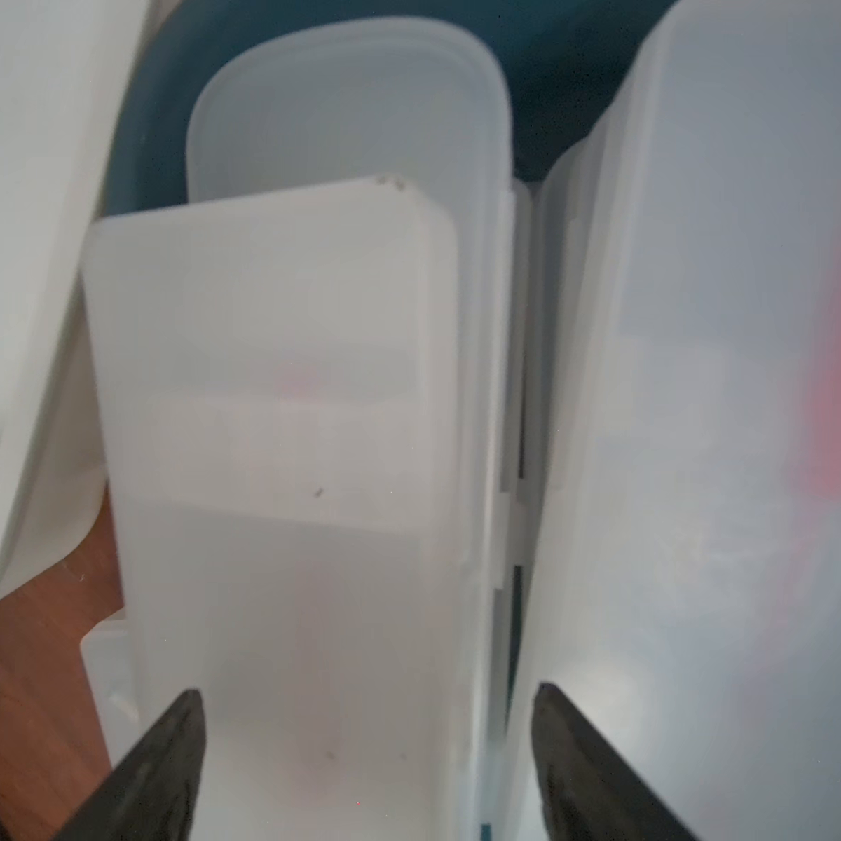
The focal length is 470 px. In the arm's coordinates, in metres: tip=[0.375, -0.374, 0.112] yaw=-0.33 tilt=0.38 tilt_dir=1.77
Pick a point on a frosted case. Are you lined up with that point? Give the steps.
Frosted case: pixel (294, 474)
Where the gripper would land: (394, 629)
Error right in the image ~ -0.016 m
Error up in the image ~ 0.043 m
Image right, in the arm's axes = (cos(yaw), sin(yaw)) = (cos(-0.33), sin(-0.33)) = (0.946, -0.324)
Image up, in the arm's axes = (-sin(yaw), cos(yaw)) = (0.324, 0.946)
Move = error right * image right + error up * image up = -0.016 * (0.946, -0.324) + 0.043 * (0.324, 0.946) = (-0.001, 0.046) m
New position = tip + move = (0.375, -0.374) + (-0.001, 0.046) = (0.374, -0.328) m
Length of the move = sqrt((-0.001)**2 + 0.046**2) = 0.046 m
Lined up (within 0.02 m)? 0.046 >= 0.02, so no
